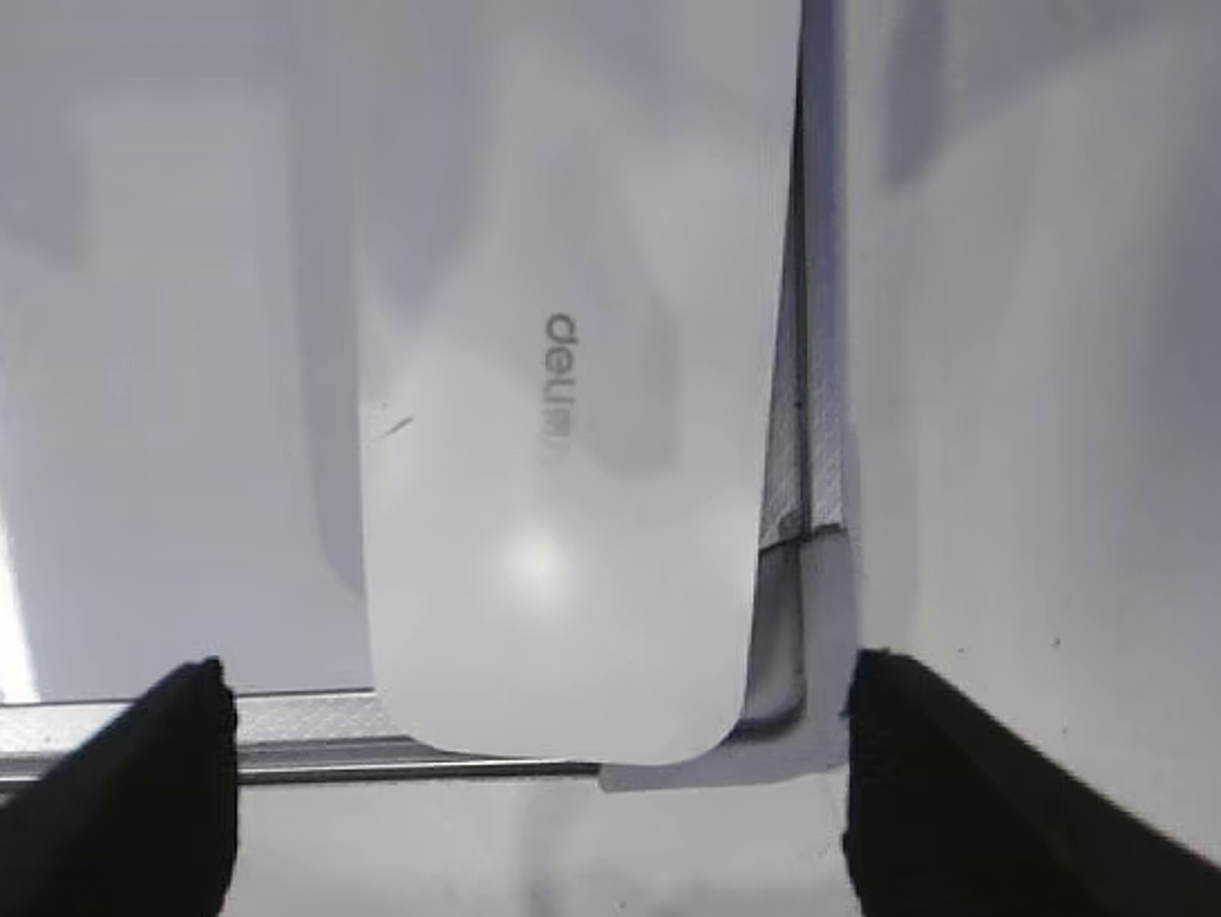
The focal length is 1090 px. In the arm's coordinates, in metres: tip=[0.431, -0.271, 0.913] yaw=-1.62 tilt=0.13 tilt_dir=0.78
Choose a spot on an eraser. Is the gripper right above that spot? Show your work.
Eraser: pixel (564, 381)
Spot straight below the gripper: (564, 536)
Error right in the picture ≈ 0.000 m
Error up in the picture ≈ 0.025 m
Picture right, in the arm's axes = (cos(yaw), sin(yaw)) = (cos(-1.62), sin(-1.62)) = (-0.049, -0.999)
Picture up, in the arm's axes = (-sin(yaw), cos(yaw)) = (0.999, -0.049)
Move = error right * picture right + error up * picture up = 0.000 * (-0.049, -0.999) + 0.025 * (0.999, -0.049) = (0.025, -0.001) m
New position = tip + move = (0.431, -0.271) + (0.025, -0.001) = (0.456, -0.272) m
Length of the move = sqrt(0.025^2 + (-0.001)^2) = 0.025 m
Lined up (within 0.02 m)? 0.025 >= 0.02, so no
